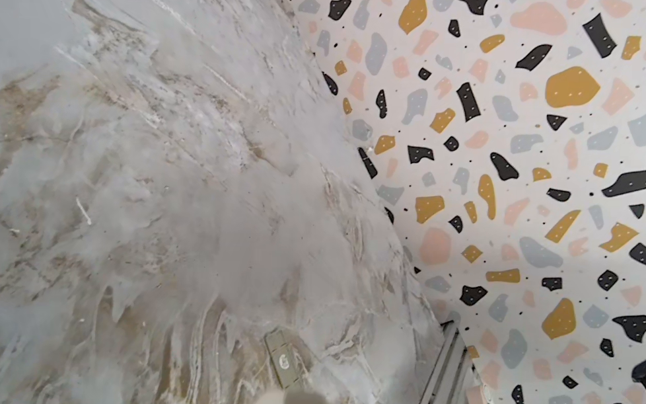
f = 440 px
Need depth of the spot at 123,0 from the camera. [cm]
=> 38.5 cm, roughly.
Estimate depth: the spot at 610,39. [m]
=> 0.622 m or so.
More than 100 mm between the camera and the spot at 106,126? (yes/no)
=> yes
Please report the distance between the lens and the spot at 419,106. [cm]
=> The spot at 419,106 sits about 73.1 cm away.
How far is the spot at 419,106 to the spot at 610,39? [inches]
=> That's roughly 10.5 in.
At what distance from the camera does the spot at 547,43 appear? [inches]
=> Roughly 25.6 in.
